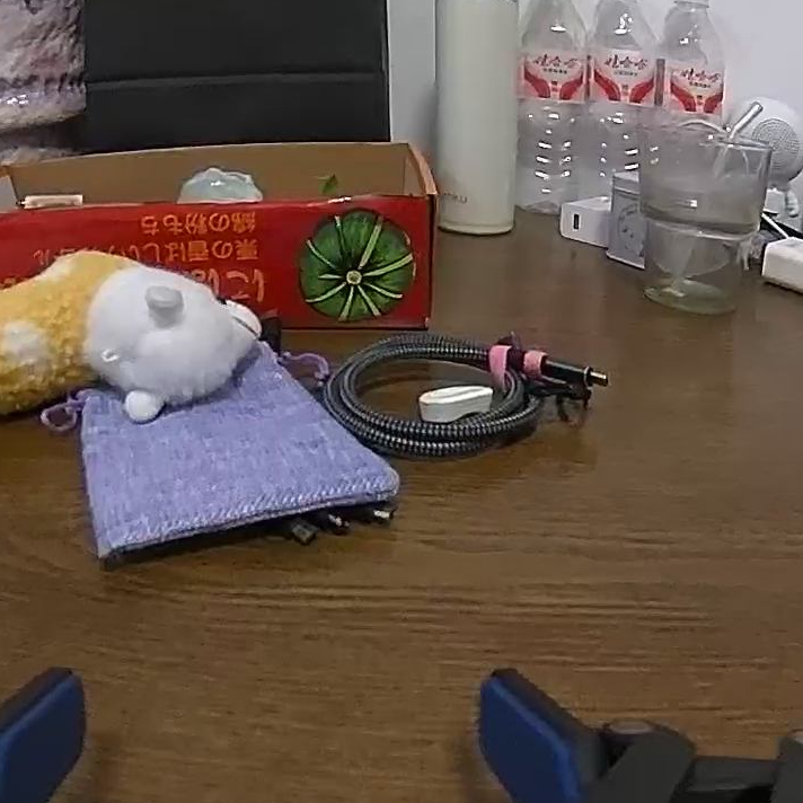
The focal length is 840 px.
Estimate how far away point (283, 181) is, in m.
0.60
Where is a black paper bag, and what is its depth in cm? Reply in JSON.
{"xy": [235, 15], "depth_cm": 59.7}
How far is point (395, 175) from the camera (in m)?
0.59
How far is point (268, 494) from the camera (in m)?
0.26
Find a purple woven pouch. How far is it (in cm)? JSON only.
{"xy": [254, 452], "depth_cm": 28.6}
